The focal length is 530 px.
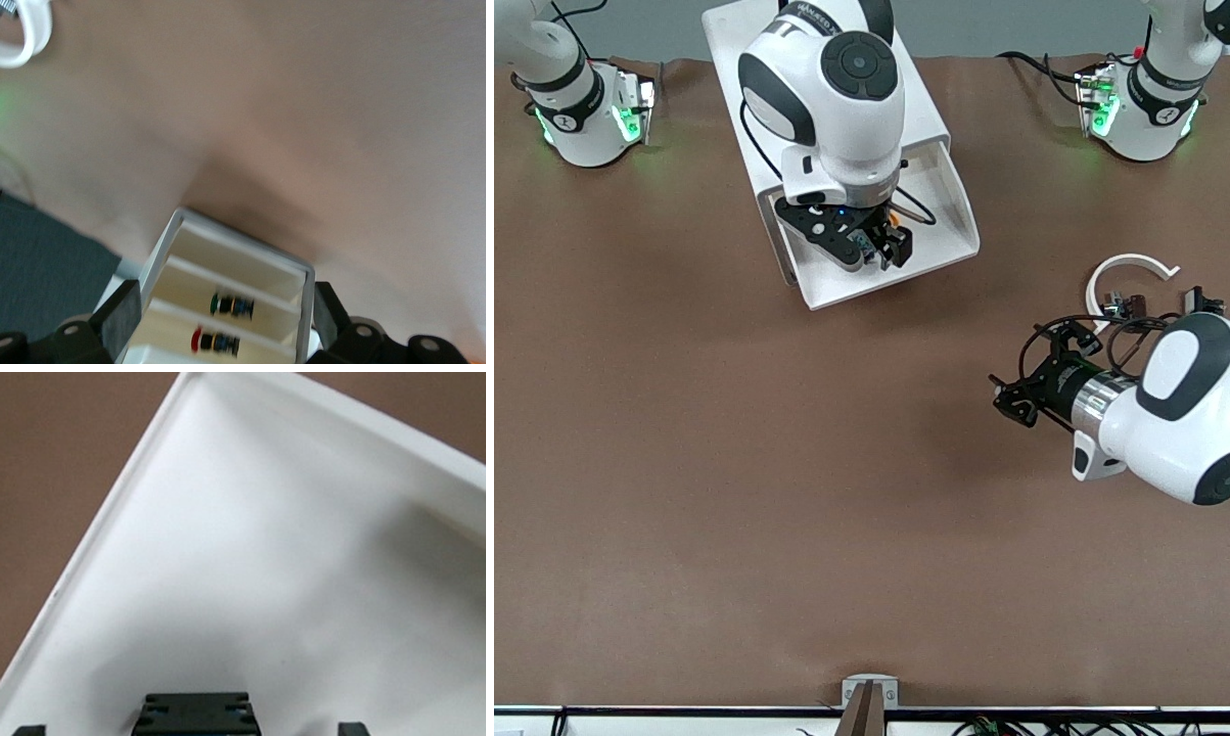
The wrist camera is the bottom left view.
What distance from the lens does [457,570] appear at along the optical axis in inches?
6.51

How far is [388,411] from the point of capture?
14.40 inches

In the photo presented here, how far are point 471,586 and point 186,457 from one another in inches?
3.81

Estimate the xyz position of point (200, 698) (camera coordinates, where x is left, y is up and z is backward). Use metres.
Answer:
(0.013, -0.044, -0.161)

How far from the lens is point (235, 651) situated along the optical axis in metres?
0.164

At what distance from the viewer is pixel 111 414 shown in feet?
1.151

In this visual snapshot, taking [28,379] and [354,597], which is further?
[28,379]

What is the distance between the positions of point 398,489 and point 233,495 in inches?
1.94

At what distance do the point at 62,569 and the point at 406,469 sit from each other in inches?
11.27

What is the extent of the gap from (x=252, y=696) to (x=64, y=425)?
256 millimetres

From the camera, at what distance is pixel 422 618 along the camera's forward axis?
0.550ft

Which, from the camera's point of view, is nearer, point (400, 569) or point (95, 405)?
point (400, 569)

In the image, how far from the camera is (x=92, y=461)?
355mm

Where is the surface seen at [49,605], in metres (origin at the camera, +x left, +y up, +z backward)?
(0.055, -0.015, -0.150)

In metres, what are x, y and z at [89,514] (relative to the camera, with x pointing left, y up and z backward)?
(0.106, 0.027, -0.360)

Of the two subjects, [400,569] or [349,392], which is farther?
[349,392]

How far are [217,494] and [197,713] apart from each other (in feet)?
0.208

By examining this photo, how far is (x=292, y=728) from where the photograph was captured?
0.170 meters

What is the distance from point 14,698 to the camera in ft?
0.507

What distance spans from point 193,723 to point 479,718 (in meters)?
0.094

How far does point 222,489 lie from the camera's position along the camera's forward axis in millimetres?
153
